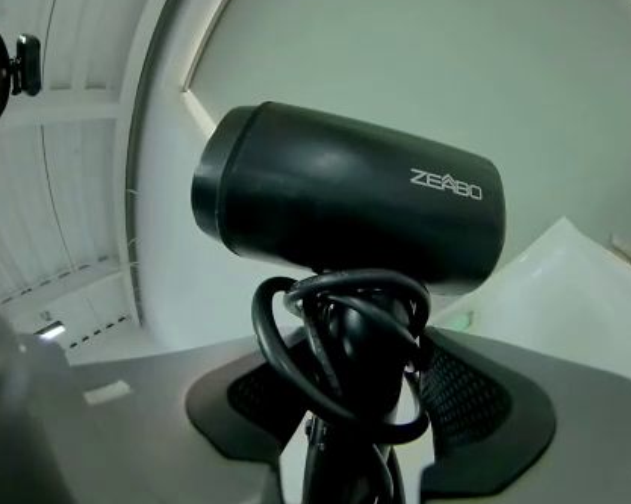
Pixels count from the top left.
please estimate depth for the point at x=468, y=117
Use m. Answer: roughly 0.471 m
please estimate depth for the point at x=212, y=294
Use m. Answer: roughly 1.218 m
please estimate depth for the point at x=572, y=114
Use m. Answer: roughly 0.288 m
